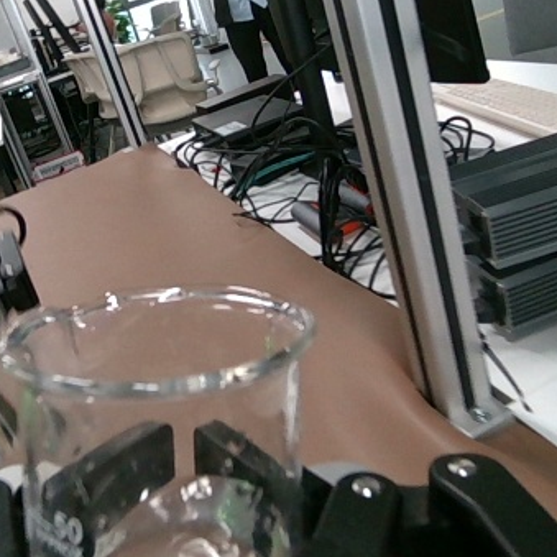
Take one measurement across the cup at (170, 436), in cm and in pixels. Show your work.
Physical span ≈ 4.6 cm
Endpoints: (22, 436), (298, 436)
Span in the image = 298 - 22 = 276 px
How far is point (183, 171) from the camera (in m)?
1.242
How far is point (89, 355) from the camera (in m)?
0.126
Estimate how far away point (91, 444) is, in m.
0.097
